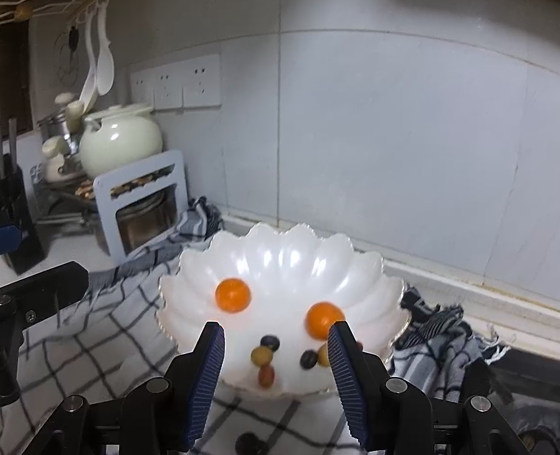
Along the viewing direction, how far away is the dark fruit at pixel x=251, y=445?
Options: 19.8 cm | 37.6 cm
19.8 cm
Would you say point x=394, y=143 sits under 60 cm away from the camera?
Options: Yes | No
Yes
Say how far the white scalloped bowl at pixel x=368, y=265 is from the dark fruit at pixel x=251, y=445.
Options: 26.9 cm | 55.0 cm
26.9 cm
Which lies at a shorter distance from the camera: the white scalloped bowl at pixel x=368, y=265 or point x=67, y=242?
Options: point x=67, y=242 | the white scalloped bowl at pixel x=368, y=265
the white scalloped bowl at pixel x=368, y=265
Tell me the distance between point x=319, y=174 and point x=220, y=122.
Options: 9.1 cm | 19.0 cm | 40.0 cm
19.0 cm
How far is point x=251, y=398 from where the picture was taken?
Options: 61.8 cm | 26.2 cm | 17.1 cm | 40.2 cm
26.2 cm
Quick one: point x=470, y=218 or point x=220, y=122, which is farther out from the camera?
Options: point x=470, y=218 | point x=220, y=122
point x=220, y=122
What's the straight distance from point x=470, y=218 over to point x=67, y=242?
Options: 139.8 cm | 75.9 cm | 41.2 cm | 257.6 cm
75.9 cm
